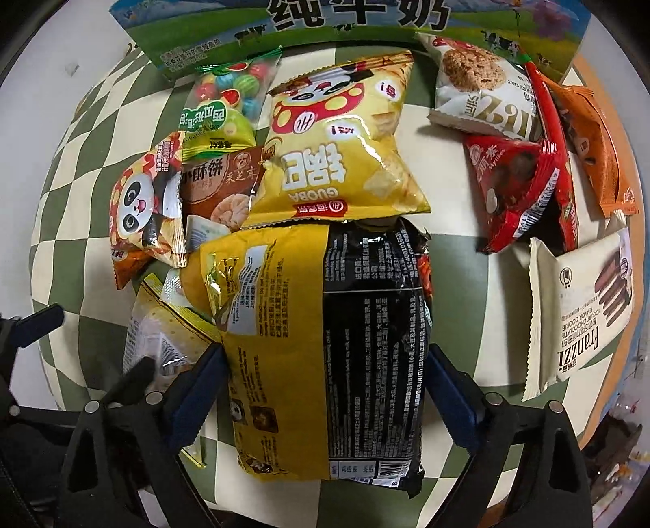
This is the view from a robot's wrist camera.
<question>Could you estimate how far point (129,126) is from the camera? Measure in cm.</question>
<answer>Approx. 16.2 centimeters.</answer>
